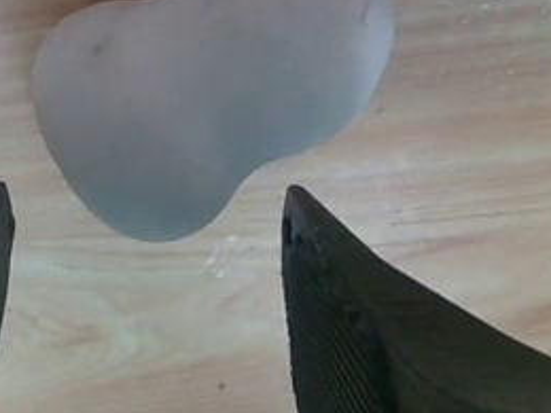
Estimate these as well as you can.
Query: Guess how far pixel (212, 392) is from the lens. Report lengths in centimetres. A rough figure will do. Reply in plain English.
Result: I'd estimate 22 cm.
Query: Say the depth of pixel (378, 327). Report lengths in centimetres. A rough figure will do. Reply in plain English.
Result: I'd say 9 cm.
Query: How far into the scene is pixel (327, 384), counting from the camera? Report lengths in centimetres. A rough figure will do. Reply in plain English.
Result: Roughly 10 cm from the viewpoint.
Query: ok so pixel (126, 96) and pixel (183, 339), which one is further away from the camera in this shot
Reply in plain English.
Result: The farther one is pixel (183, 339).
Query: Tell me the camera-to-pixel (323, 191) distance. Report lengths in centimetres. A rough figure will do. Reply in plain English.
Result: Approximately 18 cm.
